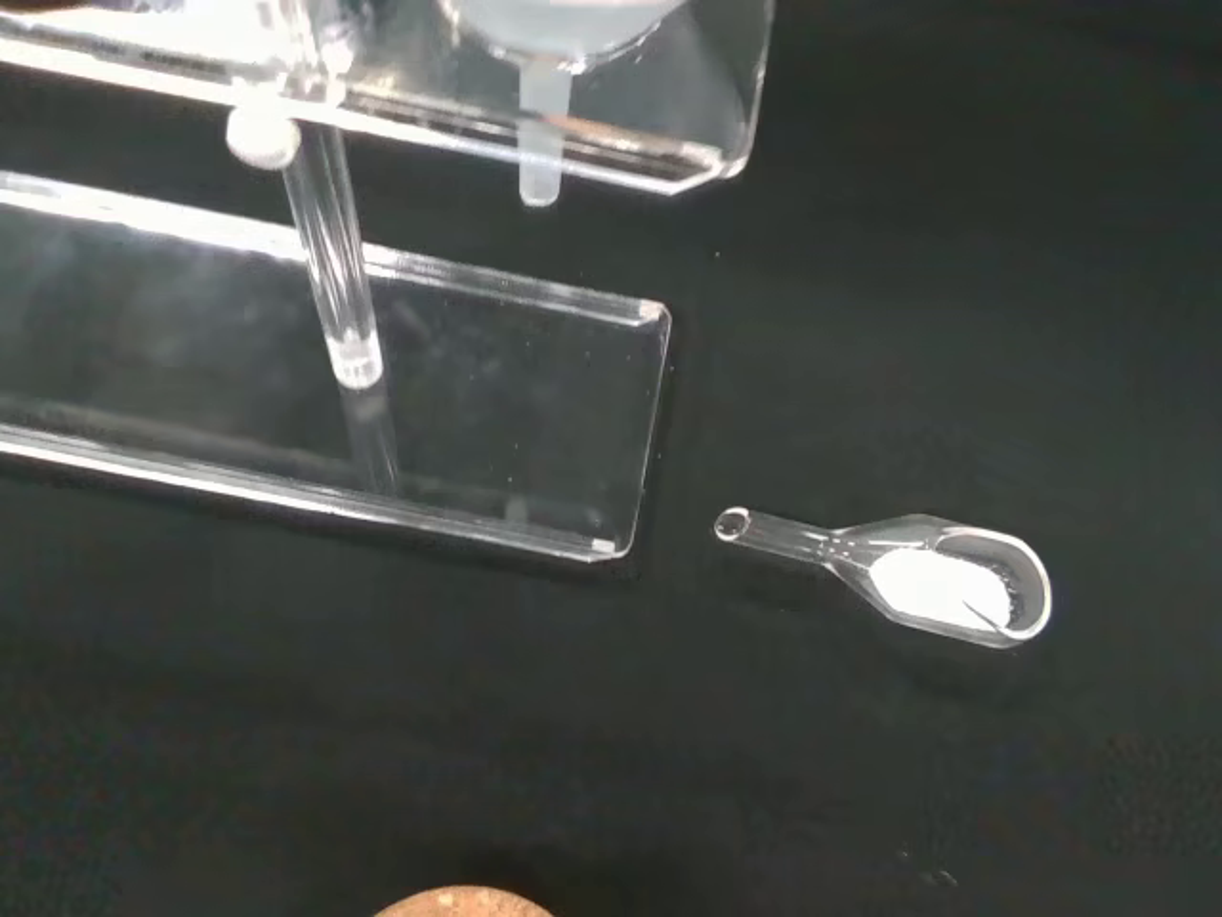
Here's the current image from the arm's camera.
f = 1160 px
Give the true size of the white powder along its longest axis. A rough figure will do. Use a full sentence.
In the real world, the longest dimension of the white powder is about 2 inches.

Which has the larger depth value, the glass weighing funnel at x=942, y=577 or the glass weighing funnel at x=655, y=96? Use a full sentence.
As for the glass weighing funnel at x=942, y=577 and the glass weighing funnel at x=655, y=96, the farther away is the glass weighing funnel at x=942, y=577.

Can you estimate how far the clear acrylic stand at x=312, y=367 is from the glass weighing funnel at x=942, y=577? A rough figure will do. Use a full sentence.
The glass weighing funnel at x=942, y=577 and the clear acrylic stand at x=312, y=367 are 9 inches apart.

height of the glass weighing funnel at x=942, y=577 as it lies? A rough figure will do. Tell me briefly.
The glass weighing funnel at x=942, y=577 stands 1 inch high.

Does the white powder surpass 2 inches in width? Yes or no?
No.

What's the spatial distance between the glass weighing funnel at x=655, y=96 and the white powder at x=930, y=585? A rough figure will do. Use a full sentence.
The glass weighing funnel at x=655, y=96 and the white powder at x=930, y=585 are 8 inches apart.

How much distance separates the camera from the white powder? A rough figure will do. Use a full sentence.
The camera sees the white powder at a depth of 15 inches.

